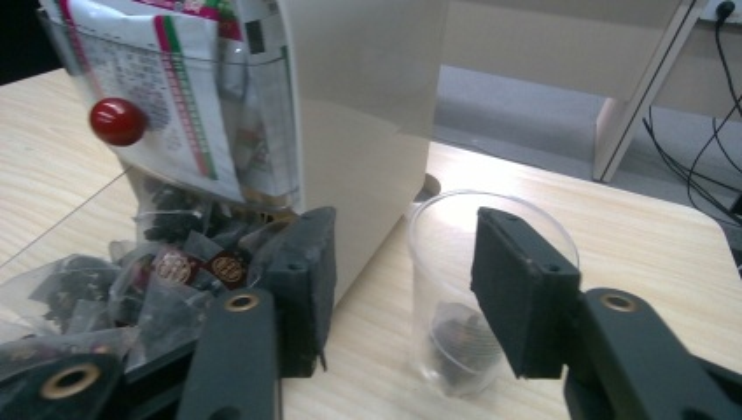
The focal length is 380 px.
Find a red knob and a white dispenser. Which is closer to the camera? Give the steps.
Red knob: at (118, 123), depth ≈ 13.4 cm
White dispenser: at (359, 112), depth ≈ 16.3 cm
Depths: 13.4 < 16.3
Answer: red knob
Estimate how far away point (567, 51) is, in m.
1.245
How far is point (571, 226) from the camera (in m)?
0.310
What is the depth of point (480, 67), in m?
1.392
